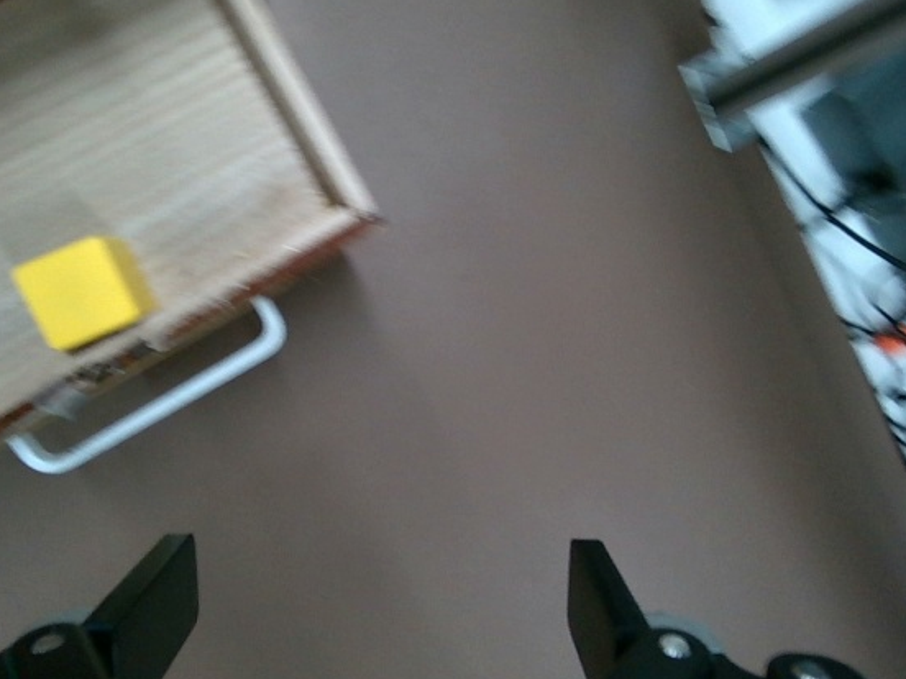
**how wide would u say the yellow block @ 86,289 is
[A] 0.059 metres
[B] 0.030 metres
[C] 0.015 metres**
A

